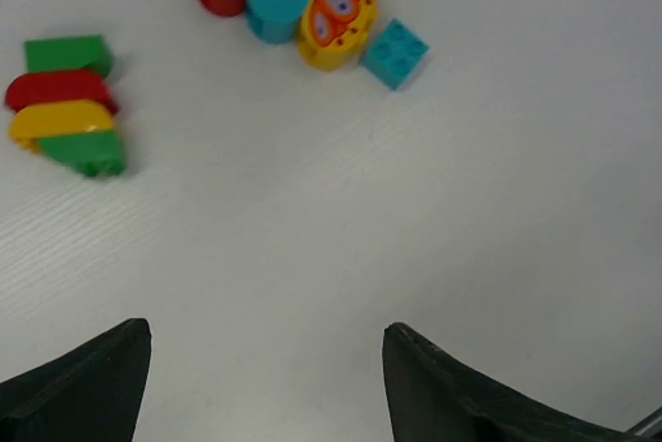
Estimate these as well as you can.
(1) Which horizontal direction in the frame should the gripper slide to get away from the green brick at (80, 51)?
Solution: right
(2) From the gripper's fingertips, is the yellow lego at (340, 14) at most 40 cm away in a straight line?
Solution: yes
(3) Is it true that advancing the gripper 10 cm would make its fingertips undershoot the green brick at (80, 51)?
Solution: yes
